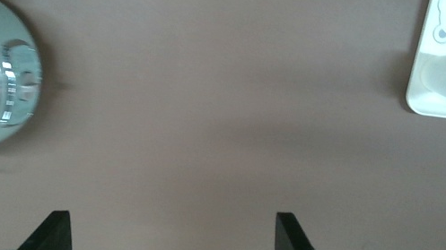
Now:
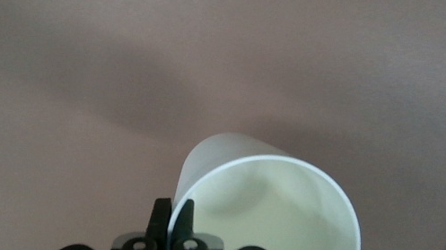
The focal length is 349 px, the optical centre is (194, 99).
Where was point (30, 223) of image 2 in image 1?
[167, 138]
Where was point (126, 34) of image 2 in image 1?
[198, 5]
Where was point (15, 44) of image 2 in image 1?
[135, 30]
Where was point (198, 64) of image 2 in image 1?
[241, 10]
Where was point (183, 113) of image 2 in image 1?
[240, 39]
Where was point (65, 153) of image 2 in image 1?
[178, 86]
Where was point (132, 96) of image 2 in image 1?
[209, 39]
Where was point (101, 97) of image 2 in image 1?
[192, 45]
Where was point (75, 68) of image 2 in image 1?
[173, 33]
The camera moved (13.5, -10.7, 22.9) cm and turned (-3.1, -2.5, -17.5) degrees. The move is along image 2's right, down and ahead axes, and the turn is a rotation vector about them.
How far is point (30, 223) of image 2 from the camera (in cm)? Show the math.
In image 1: (167, 138)
Lens distortion: small
Without the rotation = (167, 138) rotated by (3.1, 2.5, 17.5) degrees = (175, 112)
Disparity in x = 175 - 30 = 145 px
Pixels from centre = 175 - 194 = -19 px
Depth = (focal length × move right - pixels from centre × move ahead) / disparity = (349 × 13.5 - (-19) × 22.9) / 145 = (4711.5 - (-435.1)) / 145 = 5146.6 / 145 = 35.5 cm
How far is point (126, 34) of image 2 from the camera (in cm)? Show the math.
In image 1: (198, 5)
Lens distortion: small
Without the rotation = (198, 5) rotated by (3.1, 2.5, 17.5) degrees = (245, -8)
Disparity in x = 245 - 126 = 119 px
Pixels from centre = 245 - 194 = 51 px
Depth = (focal length × move right - pixels from centre × move ahead) / disparity = (349 × 13.5 - 51 × 22.9) / 119 = (4711.5 - 1167.9) / 119 = 3543.6 / 119 = 29.8 cm
